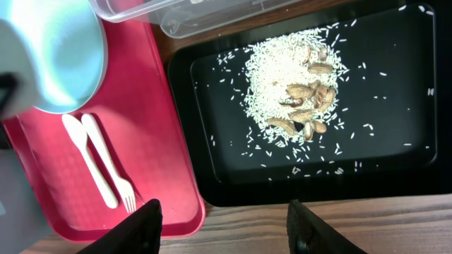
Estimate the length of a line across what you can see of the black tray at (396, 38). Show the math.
Actual size ≈ 19.7 cm
Edge pixels: (307, 15), (318, 201)
Size in the image = sqrt((318 - 307)^2 + (201 - 15)^2) = 186 px
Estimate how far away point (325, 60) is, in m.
0.238
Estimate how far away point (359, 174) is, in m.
0.259
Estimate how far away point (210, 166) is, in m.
0.298
